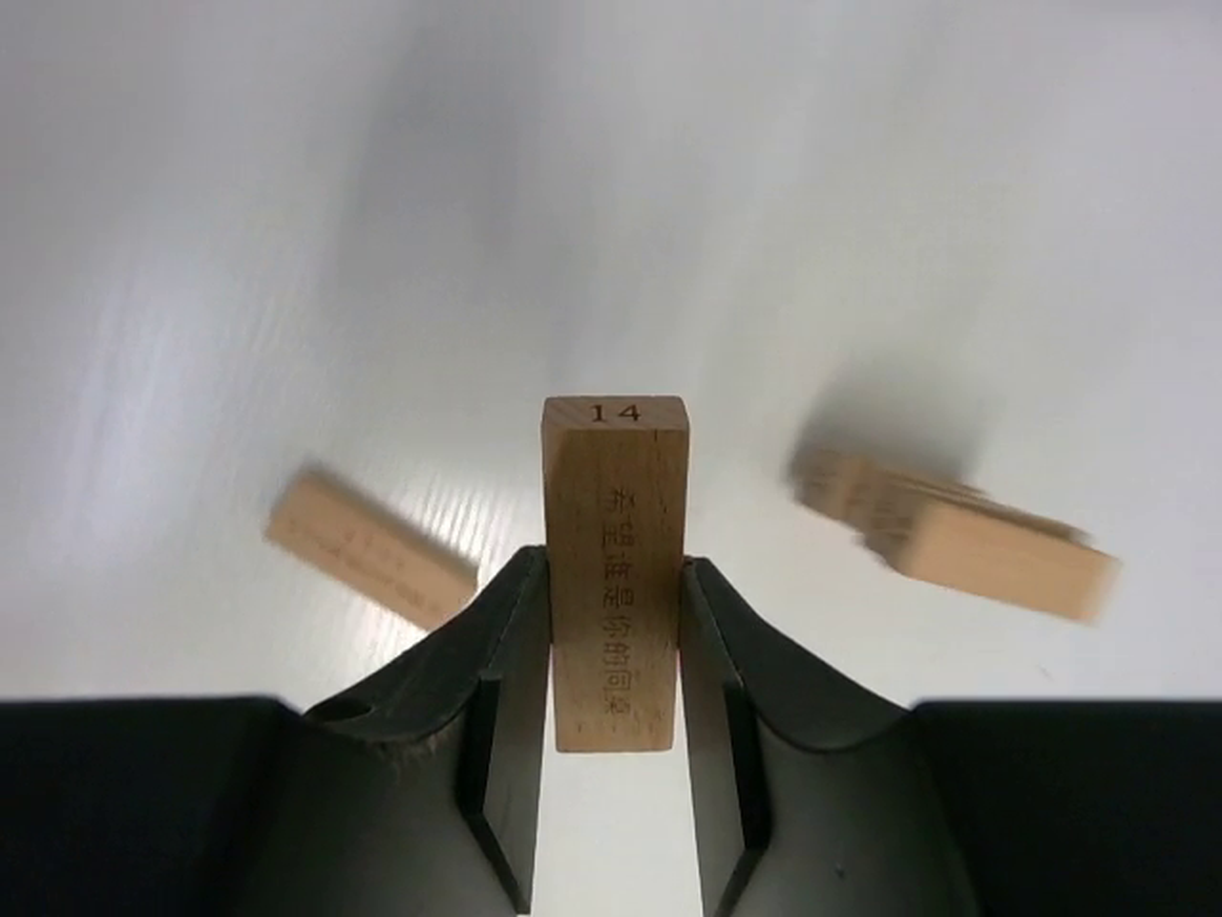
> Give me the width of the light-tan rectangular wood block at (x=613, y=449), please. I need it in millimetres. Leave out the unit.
23
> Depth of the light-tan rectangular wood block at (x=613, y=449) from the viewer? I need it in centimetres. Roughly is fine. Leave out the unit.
12
